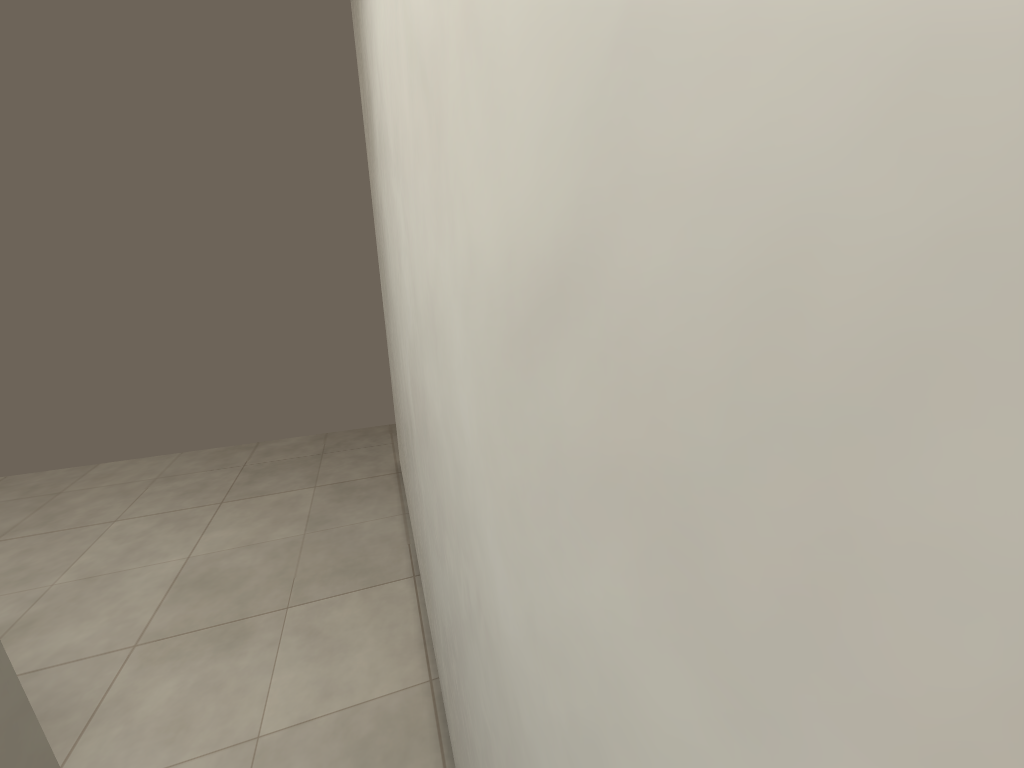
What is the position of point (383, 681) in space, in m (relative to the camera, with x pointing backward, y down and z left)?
(-0.973, 0.704, 0.304)

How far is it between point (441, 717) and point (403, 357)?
79.0cm

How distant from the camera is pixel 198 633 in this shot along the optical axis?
111.2 centimetres

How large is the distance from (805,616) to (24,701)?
2.788ft

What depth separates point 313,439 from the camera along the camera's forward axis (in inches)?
92.70

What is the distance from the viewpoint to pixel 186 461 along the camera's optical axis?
211.6 centimetres

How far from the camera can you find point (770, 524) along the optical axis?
0.070 metres

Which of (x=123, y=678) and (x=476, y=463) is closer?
(x=476, y=463)

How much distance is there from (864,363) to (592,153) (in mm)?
84

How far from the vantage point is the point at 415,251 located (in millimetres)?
496

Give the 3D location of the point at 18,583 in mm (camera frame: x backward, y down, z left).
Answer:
(-1305, 634, 1568)

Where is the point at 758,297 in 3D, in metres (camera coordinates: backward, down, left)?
(-0.067, -0.014, -0.040)

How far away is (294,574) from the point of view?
51.92 inches

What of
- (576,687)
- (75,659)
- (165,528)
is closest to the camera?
(576,687)

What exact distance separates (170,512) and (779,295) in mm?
2219

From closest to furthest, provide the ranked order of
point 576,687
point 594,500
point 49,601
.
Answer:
point 594,500 < point 576,687 < point 49,601

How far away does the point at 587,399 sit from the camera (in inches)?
4.97

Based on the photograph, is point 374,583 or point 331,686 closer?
point 331,686

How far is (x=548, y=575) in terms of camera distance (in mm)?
177

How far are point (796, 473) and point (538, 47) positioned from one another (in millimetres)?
143

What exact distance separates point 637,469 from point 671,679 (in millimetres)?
52

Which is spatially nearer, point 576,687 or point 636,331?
point 636,331

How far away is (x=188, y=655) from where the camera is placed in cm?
104.9
